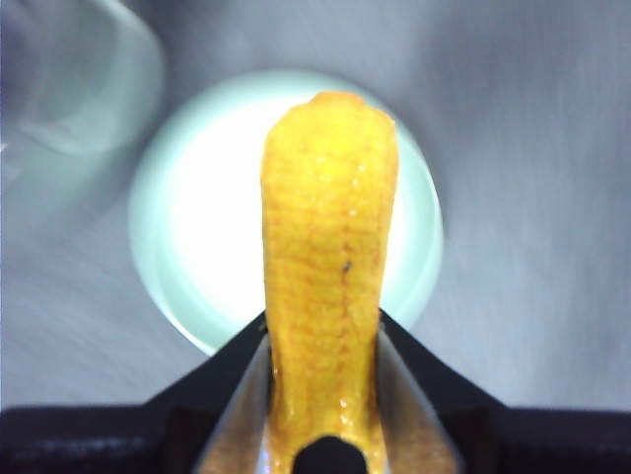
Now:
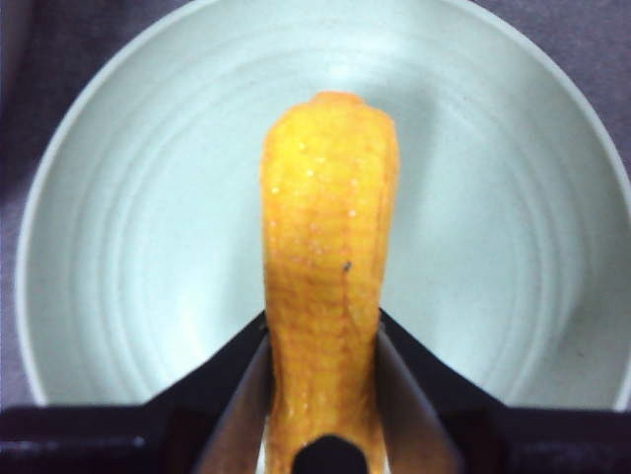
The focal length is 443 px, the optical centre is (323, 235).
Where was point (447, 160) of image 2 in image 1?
hidden
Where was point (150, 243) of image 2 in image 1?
[199, 208]
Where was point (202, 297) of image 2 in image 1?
[227, 237]
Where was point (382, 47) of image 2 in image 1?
hidden
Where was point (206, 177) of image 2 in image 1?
[229, 173]
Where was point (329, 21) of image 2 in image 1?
[297, 95]
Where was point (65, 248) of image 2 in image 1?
[158, 211]
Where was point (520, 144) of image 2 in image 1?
hidden
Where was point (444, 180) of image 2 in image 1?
hidden
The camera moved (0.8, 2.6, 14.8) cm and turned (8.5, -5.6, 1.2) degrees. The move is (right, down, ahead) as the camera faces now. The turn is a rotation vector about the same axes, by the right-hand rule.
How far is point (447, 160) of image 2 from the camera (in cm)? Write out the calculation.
In image 1: hidden, so can't triangulate
Depth: about 16.3 cm
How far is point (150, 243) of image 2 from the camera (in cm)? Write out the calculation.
In image 1: (199, 208)
Lens distortion: small
Corrected for the turn = (199, 208) rotated by (-8.5, 5.6, -1.2) degrees = (245, 276)
Parallax in x = 245 - 150 = 95 px
Pixels from centre = 245 - 323 = -78 px
Depth = (focal length * move right - pixels from centre * move ahead) / parallax = (443 * 0.8 - (-78) * 14.8) / 95 = (354.4 - (-1154.4)) / 95 = 1508.8 / 95 = 15.9 cm
